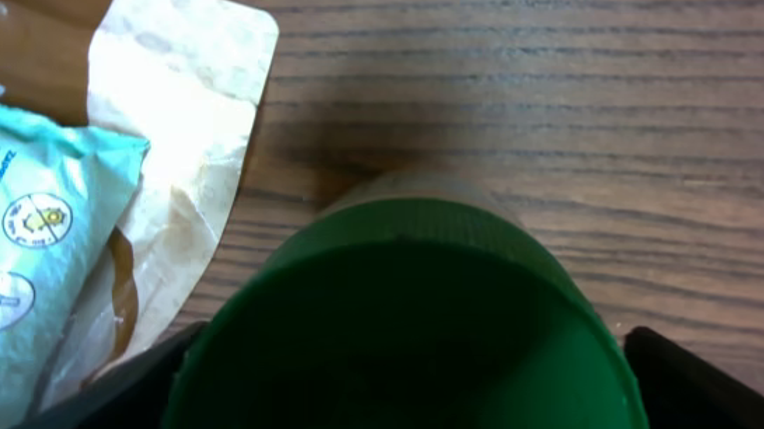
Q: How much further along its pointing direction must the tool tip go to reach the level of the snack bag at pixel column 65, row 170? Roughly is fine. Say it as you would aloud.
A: three centimetres
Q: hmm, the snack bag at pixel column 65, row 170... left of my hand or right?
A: left
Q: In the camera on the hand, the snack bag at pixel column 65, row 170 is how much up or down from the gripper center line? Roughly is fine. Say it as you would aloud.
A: up by three centimetres
